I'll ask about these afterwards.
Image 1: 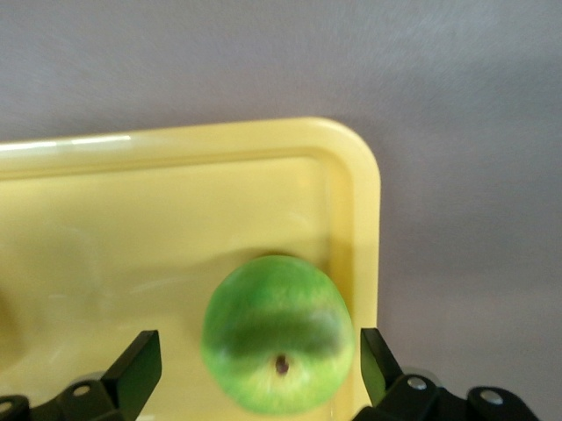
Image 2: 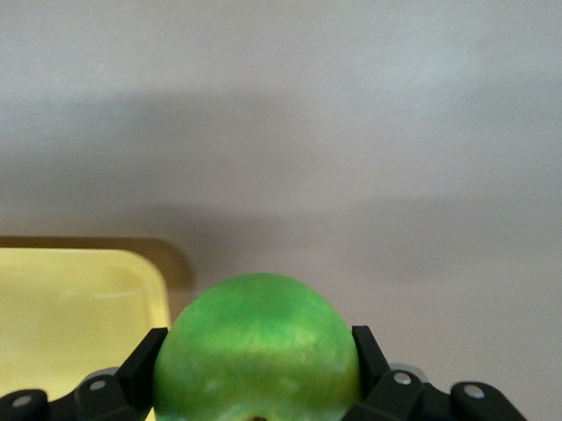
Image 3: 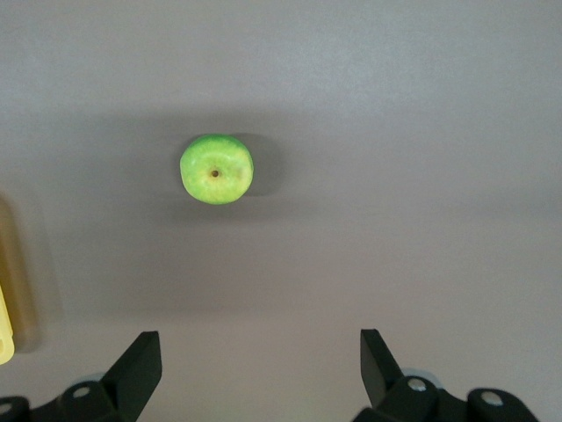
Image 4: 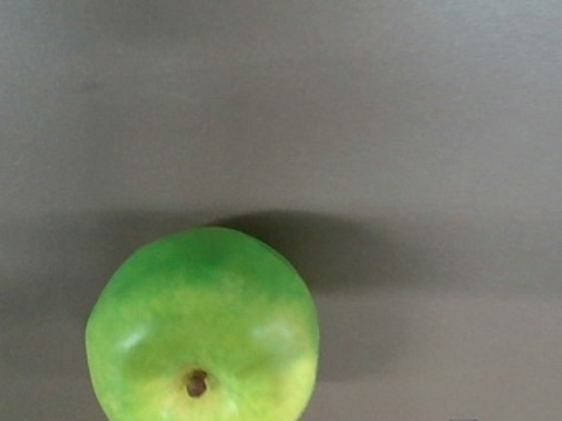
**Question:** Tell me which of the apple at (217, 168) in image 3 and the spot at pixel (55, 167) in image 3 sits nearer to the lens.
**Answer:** The apple at (217, 168) in image 3

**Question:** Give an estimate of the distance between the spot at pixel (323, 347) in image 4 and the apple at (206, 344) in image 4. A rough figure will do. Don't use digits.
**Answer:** Eighty-four millimetres

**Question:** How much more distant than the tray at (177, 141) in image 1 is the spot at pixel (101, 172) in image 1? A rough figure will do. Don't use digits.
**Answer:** Twenty-six millimetres

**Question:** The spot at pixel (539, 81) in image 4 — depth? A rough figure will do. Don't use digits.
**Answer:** Two hundred twenty-four millimetres

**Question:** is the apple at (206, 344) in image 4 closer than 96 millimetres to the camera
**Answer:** No

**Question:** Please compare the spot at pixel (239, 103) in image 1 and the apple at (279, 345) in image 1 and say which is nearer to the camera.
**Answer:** The apple at (279, 345) in image 1

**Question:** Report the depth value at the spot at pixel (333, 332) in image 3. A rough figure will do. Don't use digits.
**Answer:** Five hundred eight millimetres

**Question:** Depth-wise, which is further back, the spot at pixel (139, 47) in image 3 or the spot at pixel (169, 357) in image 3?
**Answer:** The spot at pixel (169, 357) in image 3

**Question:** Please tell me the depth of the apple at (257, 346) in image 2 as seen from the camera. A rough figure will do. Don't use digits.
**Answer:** One hundred eleven millimetres

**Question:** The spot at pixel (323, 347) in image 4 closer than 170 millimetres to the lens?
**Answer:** No

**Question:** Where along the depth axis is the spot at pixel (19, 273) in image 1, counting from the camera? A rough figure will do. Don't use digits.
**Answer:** Two hundred sixteen millimetres

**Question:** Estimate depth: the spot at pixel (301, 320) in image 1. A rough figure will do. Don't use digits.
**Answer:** One hundred fifty-nine millimetres

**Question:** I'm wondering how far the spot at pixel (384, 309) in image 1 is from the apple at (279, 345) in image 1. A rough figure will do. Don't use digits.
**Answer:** One hundred seven millimetres

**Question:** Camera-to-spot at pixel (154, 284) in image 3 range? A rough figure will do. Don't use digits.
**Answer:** Four hundred eighty-two millimetres

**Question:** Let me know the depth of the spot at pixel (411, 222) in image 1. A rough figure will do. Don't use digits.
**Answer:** Two hundred fifteen millimetres

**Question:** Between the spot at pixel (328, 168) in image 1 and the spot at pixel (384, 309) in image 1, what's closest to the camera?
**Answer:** The spot at pixel (328, 168) in image 1

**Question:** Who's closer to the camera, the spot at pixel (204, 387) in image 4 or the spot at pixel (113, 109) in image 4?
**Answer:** The spot at pixel (204, 387) in image 4

